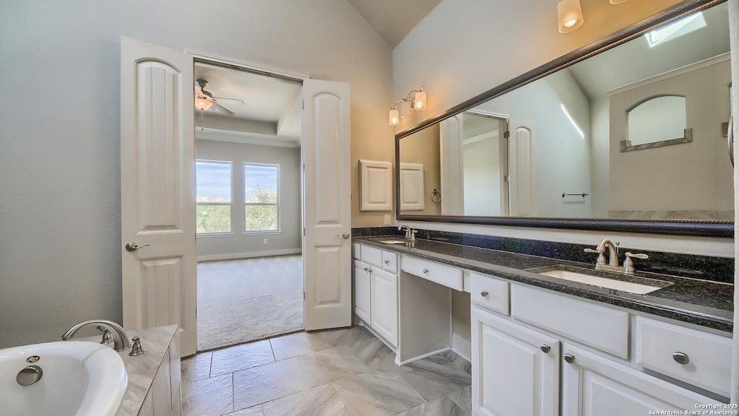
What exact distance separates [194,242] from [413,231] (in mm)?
1846

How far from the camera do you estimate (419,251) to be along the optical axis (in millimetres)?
1822

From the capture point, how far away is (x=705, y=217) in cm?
103

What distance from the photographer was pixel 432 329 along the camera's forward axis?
2.12 meters

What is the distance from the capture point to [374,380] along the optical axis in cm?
180

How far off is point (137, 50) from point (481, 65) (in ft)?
8.20

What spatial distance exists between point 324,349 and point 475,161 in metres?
1.93

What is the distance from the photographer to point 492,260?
1.49m

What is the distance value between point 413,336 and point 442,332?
11.5 inches

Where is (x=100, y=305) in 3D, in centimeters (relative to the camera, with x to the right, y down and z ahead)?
(-198, 71, 199)

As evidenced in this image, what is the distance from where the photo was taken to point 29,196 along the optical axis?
1.82 meters

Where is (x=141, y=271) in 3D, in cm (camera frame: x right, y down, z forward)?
(-164, 46, 195)

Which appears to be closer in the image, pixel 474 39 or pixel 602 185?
pixel 602 185

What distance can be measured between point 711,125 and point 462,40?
1.64m

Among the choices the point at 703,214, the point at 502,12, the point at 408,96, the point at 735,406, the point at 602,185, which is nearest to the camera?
the point at 735,406

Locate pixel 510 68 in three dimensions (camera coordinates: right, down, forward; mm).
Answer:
(941, -931, 1804)

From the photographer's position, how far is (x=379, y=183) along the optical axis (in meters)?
2.92

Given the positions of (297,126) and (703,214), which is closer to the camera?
(703,214)

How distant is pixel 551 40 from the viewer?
5.16 feet

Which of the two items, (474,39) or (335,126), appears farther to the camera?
(335,126)

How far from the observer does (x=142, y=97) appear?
195 cm

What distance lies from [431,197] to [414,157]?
478 mm

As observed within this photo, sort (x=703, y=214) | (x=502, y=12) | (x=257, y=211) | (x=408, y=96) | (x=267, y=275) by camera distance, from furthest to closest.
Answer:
(x=257, y=211) > (x=267, y=275) > (x=408, y=96) > (x=502, y=12) > (x=703, y=214)
